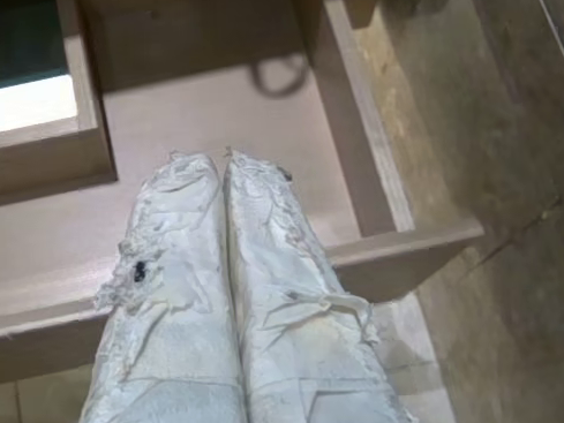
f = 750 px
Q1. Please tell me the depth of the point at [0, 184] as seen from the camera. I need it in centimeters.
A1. Close to 75.2 centimetres.

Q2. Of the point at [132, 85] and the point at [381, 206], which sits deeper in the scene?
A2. The farther one is the point at [132, 85].

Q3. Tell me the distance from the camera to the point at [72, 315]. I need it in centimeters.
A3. Around 55.3 centimetres.

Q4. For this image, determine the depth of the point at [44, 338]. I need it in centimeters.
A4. 57.4 centimetres.

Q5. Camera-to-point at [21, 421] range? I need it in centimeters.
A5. Estimated at 95.0 centimetres.

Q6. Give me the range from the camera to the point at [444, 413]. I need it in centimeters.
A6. Close to 100.6 centimetres.

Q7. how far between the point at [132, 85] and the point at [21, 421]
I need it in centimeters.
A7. roughly 47.4 centimetres

